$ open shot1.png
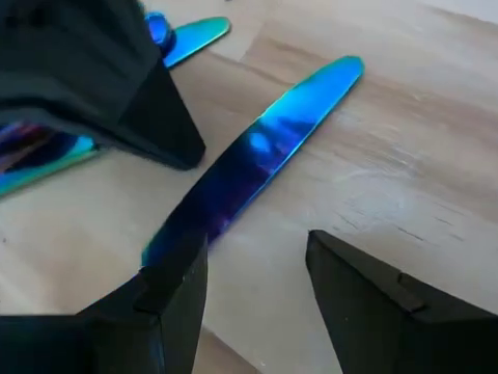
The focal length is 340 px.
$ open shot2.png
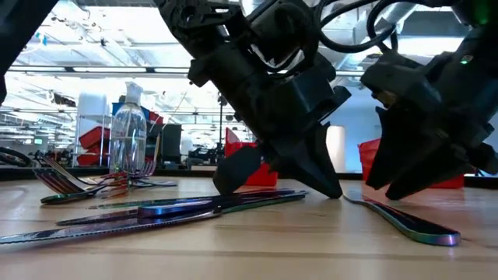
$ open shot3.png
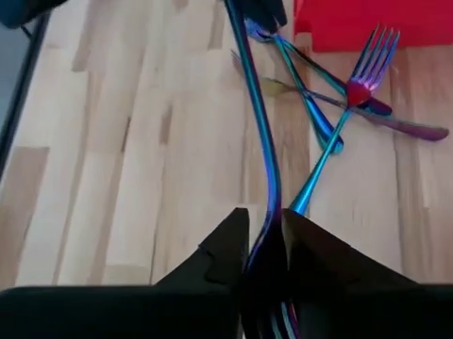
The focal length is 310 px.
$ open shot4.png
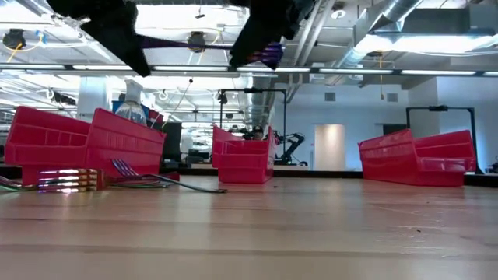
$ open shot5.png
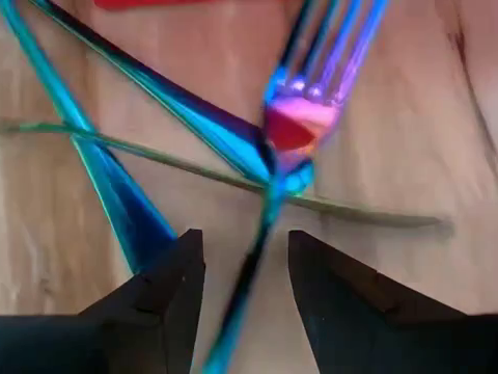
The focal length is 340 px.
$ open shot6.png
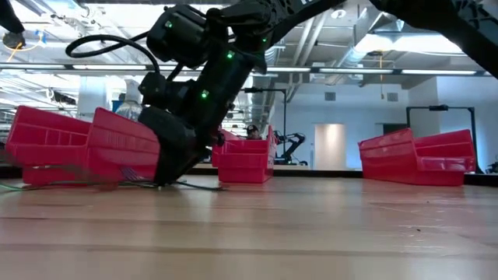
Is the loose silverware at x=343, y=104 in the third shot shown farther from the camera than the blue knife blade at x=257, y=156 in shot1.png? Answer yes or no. yes
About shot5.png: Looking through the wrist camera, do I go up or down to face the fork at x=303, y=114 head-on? up
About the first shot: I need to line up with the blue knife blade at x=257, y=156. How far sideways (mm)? left by 1 millimetre
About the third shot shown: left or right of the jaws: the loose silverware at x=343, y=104 right
